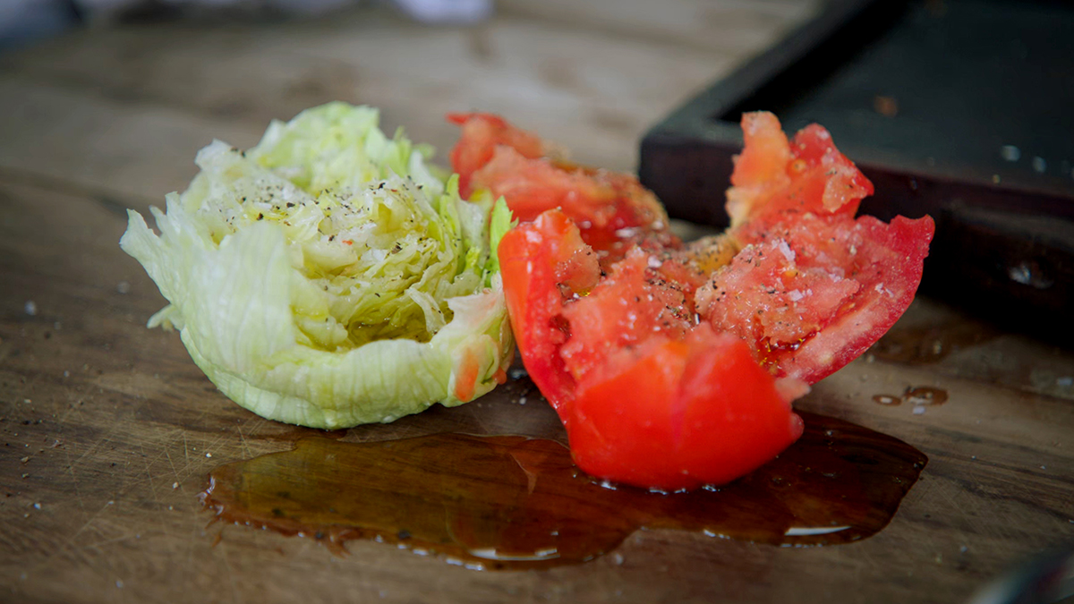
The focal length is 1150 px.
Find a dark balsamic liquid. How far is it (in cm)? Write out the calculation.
Location: (557, 493)
Edge pixels: (208, 498), (906, 493)
Span in the image = sqrt((906 - 208)**2 + (498 - 493)**2) = 698 px
True span ~ 15.2 cm
Depth = focal length * true span / span in the image = 1150 * 15.2 / 698 = 25.0 cm
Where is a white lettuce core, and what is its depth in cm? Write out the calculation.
Location: (329, 274)
Edge pixels: (130, 213), (510, 332)
Span in the image = sqrt((510 - 130)**2 + (332 - 213)**2) = 398 px
True span ~ 9.3 cm
Depth = focal length * true span / span in the image = 1150 * 9.3 / 398 = 26.9 cm
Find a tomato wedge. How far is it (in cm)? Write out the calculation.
Location: (698, 306)
Edge pixels: (521, 352), (927, 245)
Span in the image = sqrt((927 - 521)**2 + (352 - 245)**2) = 420 px
True span ~ 9.4 cm
Depth = focal length * true span / span in the image = 1150 * 9.4 / 420 = 25.7 cm
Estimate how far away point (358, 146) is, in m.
0.32
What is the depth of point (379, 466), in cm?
25.8
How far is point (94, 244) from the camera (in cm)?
34.7
